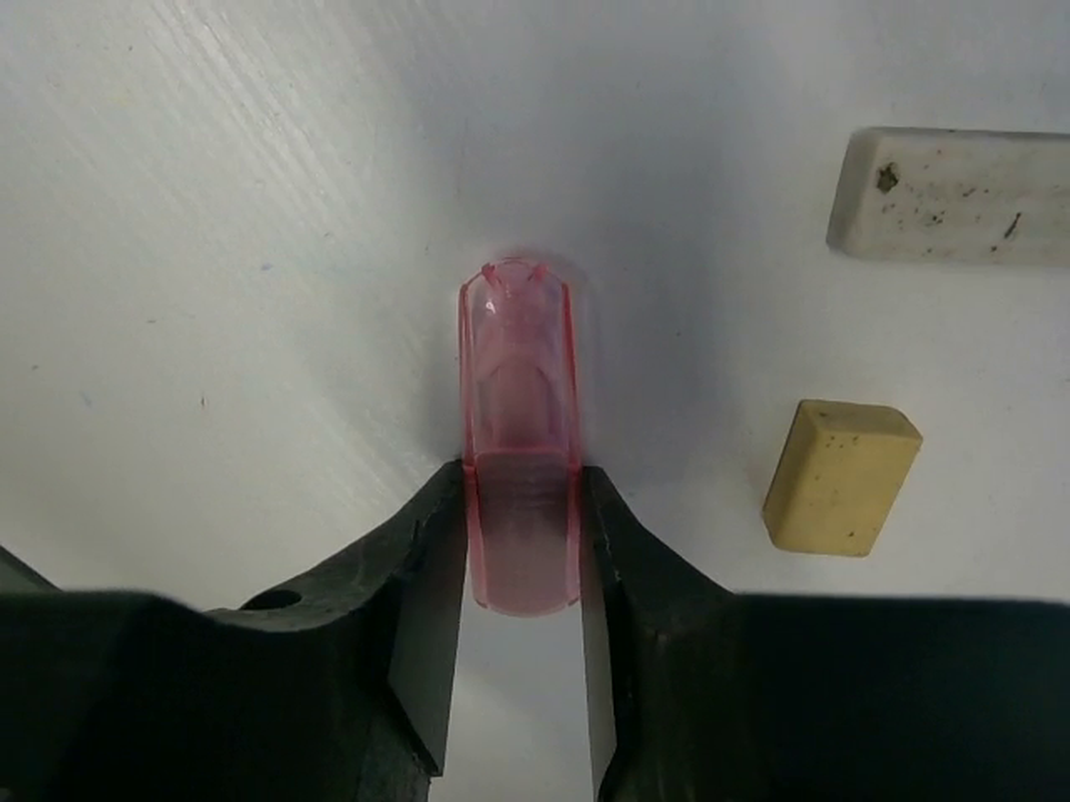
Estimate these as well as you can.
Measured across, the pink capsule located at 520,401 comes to 2.4 centimeters.
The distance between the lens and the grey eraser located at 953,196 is 10.6 centimeters.
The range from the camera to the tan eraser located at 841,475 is 13.4 centimeters.
